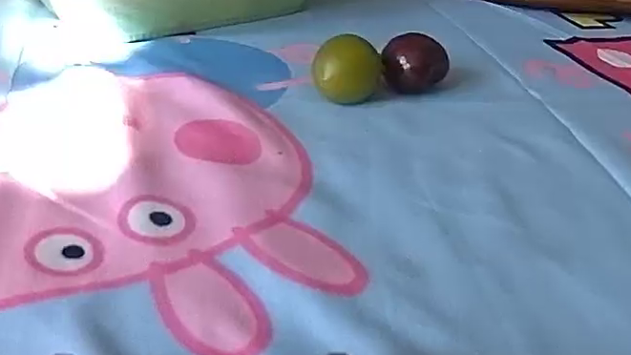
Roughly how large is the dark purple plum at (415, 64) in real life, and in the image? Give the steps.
Actual size ≈ 2.8 cm
Edges: (410, 31), (420, 94)
Size in the image = √((420 − 410)² + (94 − 31)²) = 64 px
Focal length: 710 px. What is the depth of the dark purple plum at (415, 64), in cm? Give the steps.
Distance = focal length × actual size / size in the image = 710 × 2.8 / 64 = 31.1 cm
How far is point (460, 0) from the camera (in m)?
0.425
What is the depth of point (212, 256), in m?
0.214
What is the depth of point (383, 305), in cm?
19.5
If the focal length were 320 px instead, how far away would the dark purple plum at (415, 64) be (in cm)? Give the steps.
Distance = focal length × actual size / size in the image = 320 × 2.8 / 64 = 14.0 cm
